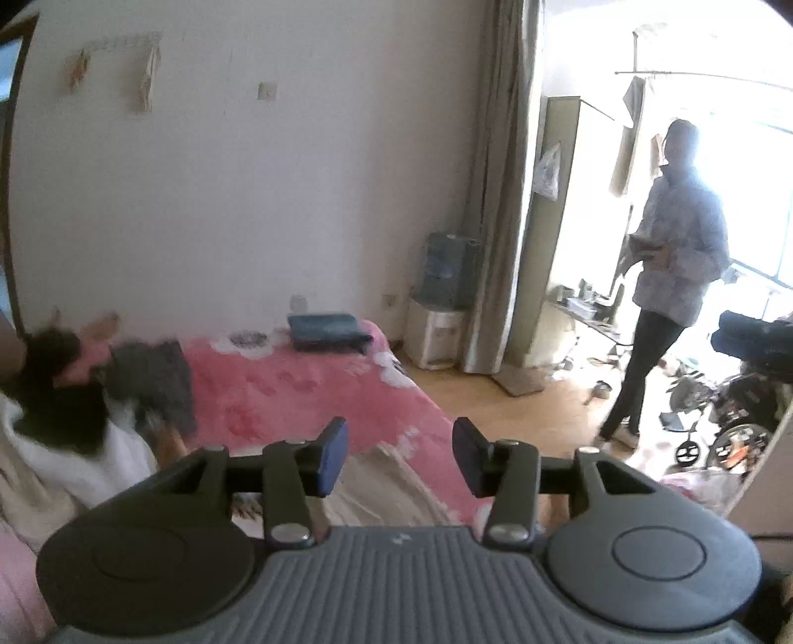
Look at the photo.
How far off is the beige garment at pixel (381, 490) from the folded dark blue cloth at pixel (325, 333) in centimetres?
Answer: About 64.7 cm.
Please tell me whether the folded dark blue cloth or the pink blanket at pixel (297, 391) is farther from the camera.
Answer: The folded dark blue cloth.
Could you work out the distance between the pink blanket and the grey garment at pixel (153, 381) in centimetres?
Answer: About 40.2 cm.
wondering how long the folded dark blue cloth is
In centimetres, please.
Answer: About 26.6 cm.
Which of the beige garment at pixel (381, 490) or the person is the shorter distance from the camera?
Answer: The beige garment.
